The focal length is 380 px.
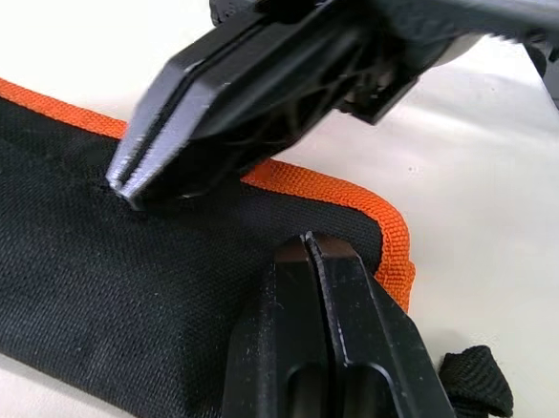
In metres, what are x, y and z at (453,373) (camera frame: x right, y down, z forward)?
(0.042, 0.040, 0.090)

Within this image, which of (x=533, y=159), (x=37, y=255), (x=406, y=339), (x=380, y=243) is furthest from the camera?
(x=533, y=159)

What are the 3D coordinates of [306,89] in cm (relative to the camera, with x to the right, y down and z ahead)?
(0.6, -2.5, 7.9)

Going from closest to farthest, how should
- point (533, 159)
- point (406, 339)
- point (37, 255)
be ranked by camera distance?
point (406, 339)
point (37, 255)
point (533, 159)

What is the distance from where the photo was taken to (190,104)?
0.231 feet

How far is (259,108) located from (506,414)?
88 mm

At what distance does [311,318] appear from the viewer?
0.203 feet

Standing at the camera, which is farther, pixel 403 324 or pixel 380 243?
pixel 380 243

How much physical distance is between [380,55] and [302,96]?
0.094ft

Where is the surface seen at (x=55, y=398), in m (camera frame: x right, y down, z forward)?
(-0.047, 0.040, 0.076)

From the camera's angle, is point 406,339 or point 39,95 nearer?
point 406,339

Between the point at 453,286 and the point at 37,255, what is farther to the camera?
the point at 453,286

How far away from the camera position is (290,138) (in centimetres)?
9.2

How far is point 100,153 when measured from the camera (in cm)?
10.2

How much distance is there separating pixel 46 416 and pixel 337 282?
0.065 metres

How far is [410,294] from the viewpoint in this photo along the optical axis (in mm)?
107

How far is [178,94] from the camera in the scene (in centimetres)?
7.3

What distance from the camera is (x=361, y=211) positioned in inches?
4.30

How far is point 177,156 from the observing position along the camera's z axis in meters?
0.072

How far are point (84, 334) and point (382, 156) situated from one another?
0.370 ft

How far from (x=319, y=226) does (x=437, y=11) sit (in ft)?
0.187

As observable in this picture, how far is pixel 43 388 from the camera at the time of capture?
77 millimetres
